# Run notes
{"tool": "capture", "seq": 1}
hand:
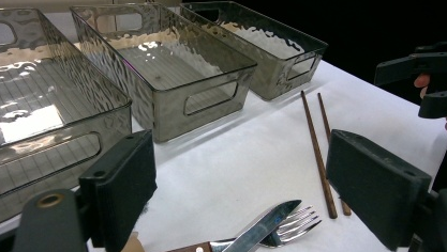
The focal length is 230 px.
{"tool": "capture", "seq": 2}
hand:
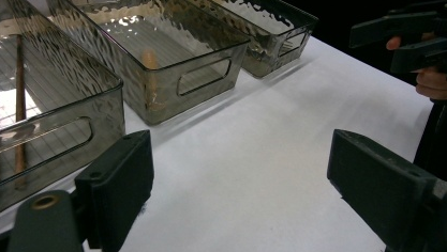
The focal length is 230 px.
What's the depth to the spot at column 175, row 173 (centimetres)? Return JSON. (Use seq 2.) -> {"value_cm": 22.9}
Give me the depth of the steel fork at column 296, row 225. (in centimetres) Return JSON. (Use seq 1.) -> {"value_cm": 22.9}
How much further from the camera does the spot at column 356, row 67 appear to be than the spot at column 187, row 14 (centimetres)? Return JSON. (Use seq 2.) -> {"value_cm": 13.4}
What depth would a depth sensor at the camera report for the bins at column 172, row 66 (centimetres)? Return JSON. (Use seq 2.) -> {"value_cm": 22.2}
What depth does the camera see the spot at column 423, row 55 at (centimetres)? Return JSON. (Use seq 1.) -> {"value_cm": 25.4}
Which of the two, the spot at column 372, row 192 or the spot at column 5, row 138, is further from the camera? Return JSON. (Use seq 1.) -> {"value": "spot at column 5, row 138"}
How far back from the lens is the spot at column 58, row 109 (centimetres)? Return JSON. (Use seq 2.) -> {"value_cm": 15.8}
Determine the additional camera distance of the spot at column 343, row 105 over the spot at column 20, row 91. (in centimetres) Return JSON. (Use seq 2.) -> {"value_cm": 12.5}
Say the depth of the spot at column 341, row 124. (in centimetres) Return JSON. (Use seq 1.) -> {"value_cm": 37.6}
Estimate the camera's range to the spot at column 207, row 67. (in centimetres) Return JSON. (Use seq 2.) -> {"value_cm": 36.4}
